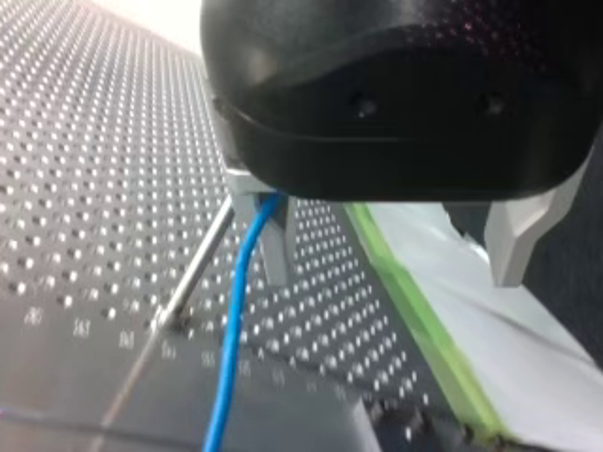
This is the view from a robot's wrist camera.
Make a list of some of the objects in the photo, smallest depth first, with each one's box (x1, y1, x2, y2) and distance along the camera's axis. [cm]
metal rod: [162, 196, 234, 320], 27.4 cm
green tape: [347, 205, 511, 437], 43.1 cm

